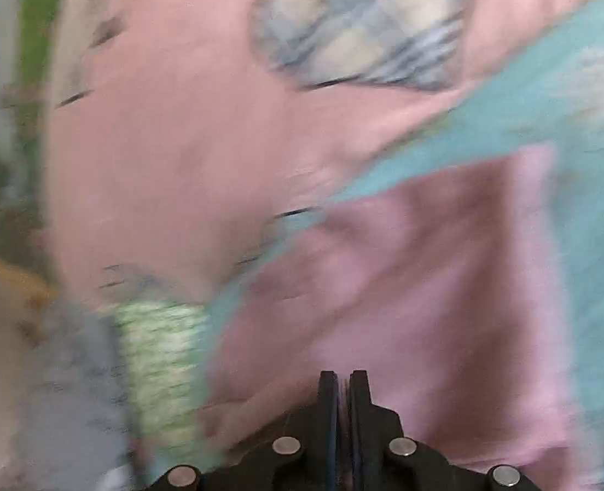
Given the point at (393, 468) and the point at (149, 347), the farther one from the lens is the point at (149, 347).
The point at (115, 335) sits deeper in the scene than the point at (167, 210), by 260mm.
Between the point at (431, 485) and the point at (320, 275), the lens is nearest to the point at (431, 485).
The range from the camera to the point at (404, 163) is 279mm.
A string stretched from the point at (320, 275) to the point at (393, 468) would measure 247mm.
